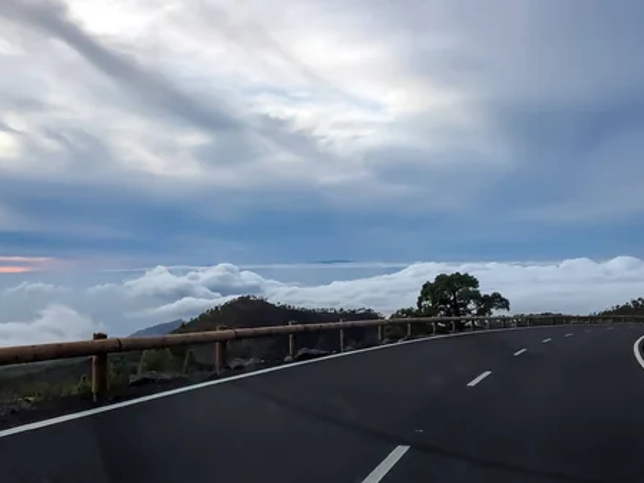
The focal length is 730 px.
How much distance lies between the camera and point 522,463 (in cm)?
711

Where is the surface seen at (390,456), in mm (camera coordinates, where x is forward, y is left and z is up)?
(7167, -665, -2089)

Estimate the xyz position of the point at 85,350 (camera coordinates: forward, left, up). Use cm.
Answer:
(1019, 334, -154)

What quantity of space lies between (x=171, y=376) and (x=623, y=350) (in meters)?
16.3

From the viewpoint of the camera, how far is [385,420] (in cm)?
920

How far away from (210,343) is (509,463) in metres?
8.26

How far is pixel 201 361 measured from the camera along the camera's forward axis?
1663cm

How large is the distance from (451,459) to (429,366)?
9.61 metres

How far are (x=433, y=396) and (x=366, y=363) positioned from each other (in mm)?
5445

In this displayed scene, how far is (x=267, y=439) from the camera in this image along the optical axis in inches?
308

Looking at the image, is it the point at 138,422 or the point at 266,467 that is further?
the point at 138,422

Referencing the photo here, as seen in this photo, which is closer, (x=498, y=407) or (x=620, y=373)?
(x=498, y=407)

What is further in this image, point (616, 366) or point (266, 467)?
point (616, 366)

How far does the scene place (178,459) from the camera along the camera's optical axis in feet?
22.2

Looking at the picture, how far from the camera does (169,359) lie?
16.6 m

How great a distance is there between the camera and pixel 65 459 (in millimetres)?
6594

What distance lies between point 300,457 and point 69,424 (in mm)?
2942

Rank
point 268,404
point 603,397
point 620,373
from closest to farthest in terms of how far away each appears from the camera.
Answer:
1. point 268,404
2. point 603,397
3. point 620,373

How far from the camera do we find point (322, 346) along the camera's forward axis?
77.8 feet

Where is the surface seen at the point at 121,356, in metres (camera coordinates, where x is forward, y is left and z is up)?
(15.83, 4.39, -2.51)

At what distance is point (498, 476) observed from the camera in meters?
6.58

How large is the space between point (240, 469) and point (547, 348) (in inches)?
755

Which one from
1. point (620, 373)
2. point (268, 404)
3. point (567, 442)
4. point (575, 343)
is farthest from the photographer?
point (575, 343)
